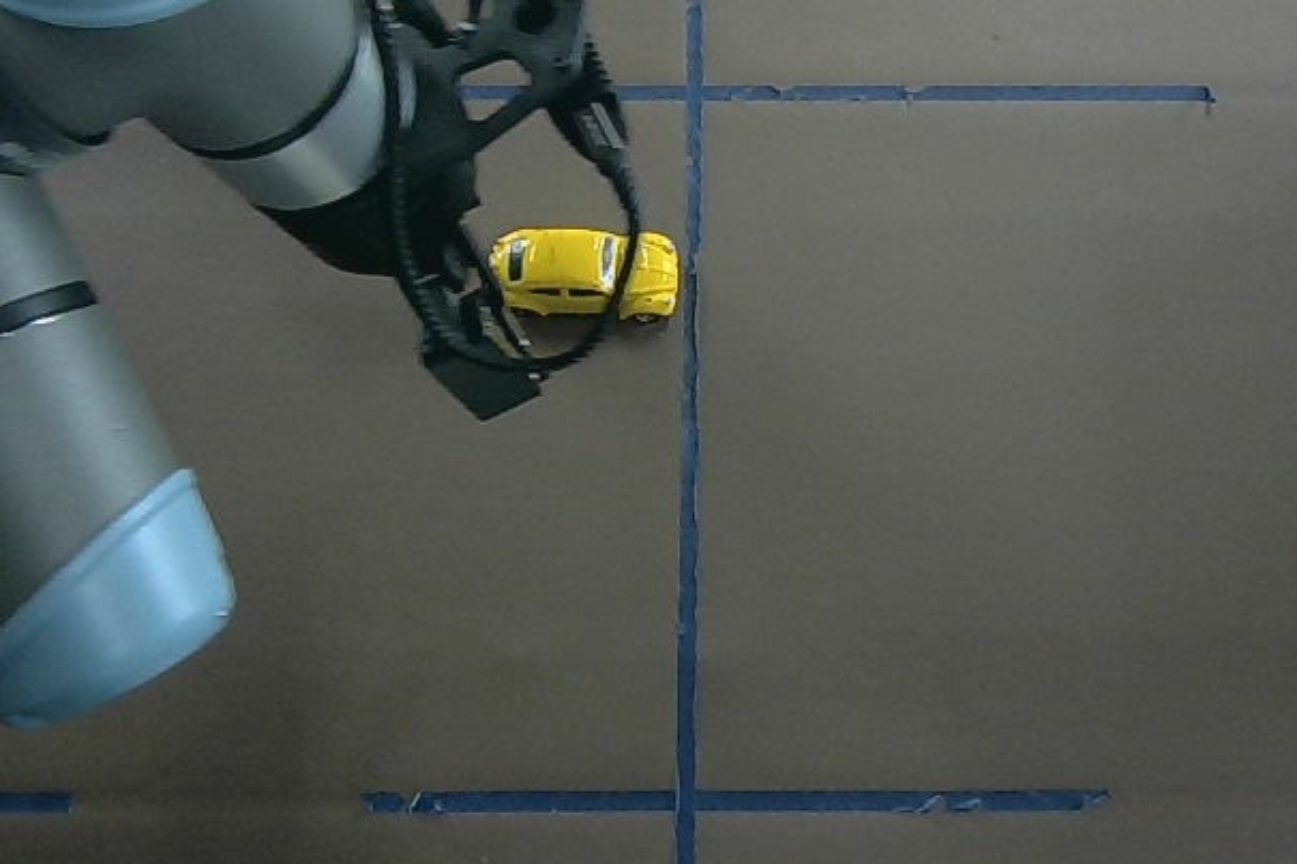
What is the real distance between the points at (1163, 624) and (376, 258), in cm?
47.7
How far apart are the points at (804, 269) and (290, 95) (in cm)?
45.2
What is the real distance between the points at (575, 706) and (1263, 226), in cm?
47.5
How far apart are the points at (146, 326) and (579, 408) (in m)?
0.250
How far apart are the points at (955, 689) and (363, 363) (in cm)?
36.7
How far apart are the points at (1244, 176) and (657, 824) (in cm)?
49.6
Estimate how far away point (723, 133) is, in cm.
88.6
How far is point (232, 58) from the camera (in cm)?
42.4
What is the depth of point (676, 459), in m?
0.821
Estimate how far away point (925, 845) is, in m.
0.753
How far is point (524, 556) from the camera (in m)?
0.799
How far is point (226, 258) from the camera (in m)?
0.858
